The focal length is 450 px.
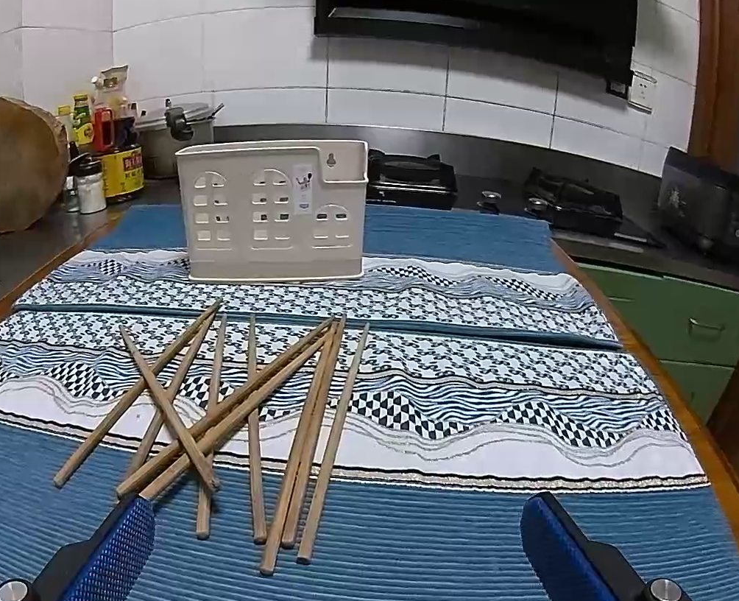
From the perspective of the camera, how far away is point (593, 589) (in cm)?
6.5

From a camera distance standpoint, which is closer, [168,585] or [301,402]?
[168,585]

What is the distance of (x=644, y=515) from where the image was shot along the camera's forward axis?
8.99 inches

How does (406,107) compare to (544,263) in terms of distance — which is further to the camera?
(406,107)

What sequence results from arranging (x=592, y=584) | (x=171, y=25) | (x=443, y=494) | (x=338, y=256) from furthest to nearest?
1. (x=171, y=25)
2. (x=338, y=256)
3. (x=443, y=494)
4. (x=592, y=584)

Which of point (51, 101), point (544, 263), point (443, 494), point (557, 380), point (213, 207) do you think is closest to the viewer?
point (443, 494)

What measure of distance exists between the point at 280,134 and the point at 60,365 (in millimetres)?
1041

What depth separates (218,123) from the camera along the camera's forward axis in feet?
3.991

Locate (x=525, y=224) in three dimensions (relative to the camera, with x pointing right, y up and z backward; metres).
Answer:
(0.242, 0.123, -0.670)

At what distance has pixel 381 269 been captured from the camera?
0.519 meters

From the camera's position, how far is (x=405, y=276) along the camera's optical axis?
1.652 ft

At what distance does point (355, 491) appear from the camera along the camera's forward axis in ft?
0.798

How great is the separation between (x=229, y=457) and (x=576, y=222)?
3.066 ft

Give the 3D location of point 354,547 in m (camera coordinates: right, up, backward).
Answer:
(-0.006, -0.127, -0.210)

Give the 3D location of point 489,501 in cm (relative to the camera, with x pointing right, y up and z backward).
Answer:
(7.3, -11.5, -24.0)

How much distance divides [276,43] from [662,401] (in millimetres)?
1237

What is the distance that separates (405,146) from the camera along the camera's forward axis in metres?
1.234

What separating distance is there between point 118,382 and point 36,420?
7.5 cm

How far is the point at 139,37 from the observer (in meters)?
1.073

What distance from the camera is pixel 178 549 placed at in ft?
0.641

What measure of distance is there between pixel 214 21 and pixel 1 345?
1.119m

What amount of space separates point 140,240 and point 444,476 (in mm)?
543

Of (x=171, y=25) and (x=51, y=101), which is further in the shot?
(x=171, y=25)
